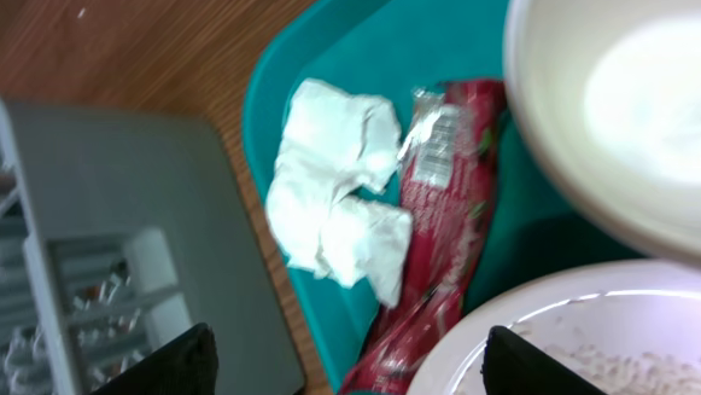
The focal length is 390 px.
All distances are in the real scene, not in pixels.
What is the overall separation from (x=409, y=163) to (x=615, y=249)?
0.081 meters

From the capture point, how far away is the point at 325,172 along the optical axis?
179mm

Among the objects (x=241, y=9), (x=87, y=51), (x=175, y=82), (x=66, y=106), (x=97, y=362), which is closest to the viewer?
(x=97, y=362)

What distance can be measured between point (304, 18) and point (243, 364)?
164 millimetres

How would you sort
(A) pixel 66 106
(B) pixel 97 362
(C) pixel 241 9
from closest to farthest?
(B) pixel 97 362 < (A) pixel 66 106 < (C) pixel 241 9

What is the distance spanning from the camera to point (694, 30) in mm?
124

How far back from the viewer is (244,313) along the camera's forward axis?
0.636 feet

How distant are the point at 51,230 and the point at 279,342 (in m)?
0.114

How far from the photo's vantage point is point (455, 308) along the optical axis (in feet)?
0.513

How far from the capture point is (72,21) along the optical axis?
310 millimetres

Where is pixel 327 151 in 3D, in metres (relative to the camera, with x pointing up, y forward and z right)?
(0.021, 0.178, -0.010)

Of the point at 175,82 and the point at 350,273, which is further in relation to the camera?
the point at 175,82

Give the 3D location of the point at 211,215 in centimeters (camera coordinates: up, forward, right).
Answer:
(-0.9, 20.5, -7.3)

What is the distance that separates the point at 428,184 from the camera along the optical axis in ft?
0.514

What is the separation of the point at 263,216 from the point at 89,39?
0.216 meters

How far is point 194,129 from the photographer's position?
0.222 meters

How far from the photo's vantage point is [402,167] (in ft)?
0.545

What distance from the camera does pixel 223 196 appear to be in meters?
0.216

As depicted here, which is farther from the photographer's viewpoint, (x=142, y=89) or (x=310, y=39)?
(x=142, y=89)

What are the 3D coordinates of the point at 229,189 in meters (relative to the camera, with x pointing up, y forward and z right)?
(0.005, 0.222, -0.069)

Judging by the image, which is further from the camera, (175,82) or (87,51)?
(87,51)

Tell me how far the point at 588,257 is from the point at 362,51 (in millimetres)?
130

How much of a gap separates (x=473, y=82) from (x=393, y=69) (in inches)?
1.71
